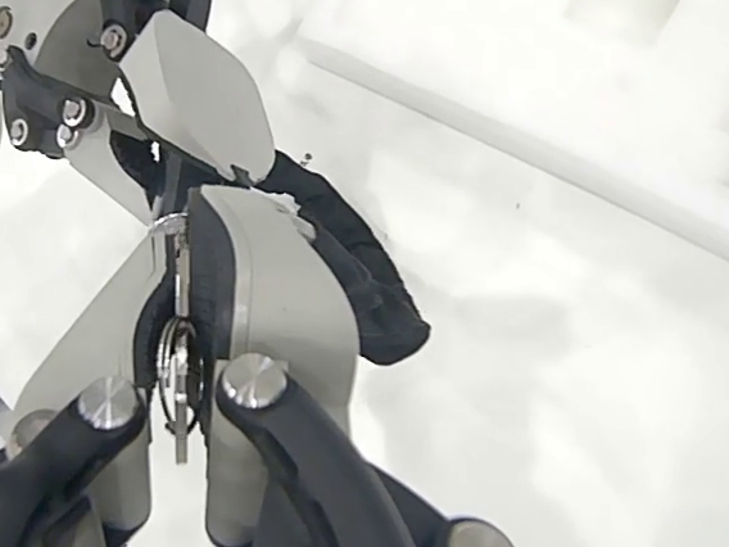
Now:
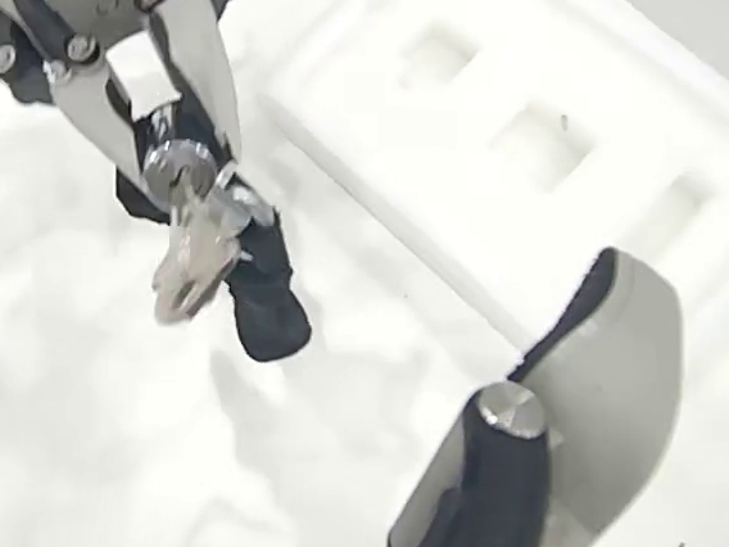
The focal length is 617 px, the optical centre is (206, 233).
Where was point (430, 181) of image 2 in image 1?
[509, 74]
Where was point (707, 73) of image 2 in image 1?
out of view
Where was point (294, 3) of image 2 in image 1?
out of view
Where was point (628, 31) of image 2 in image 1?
out of view
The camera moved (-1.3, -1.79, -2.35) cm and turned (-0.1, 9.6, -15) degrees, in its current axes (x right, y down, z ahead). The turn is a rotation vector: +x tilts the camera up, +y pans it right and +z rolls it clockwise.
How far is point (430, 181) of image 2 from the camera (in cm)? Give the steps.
Same point in image 1: (509, 74)
Lens distortion: too large to triangulate
Estimated depth: about 39.6 cm
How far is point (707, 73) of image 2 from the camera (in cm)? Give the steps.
Same point in image 1: out of view, so can't triangulate
Estimated depth: about 38.0 cm
